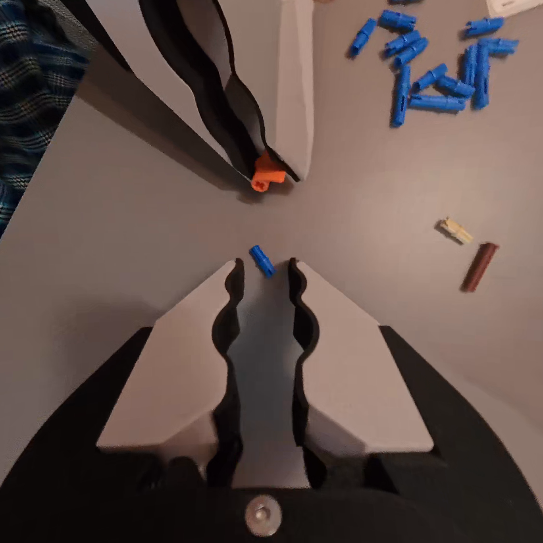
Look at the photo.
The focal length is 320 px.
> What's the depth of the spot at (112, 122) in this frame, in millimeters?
159 millimeters
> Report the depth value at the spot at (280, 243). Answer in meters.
0.157 meters
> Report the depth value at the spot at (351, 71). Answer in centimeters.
15.6 centimeters
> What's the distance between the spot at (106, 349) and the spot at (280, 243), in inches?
4.1 inches
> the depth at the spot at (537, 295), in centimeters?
15.3 centimeters
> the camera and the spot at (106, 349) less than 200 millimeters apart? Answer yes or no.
yes
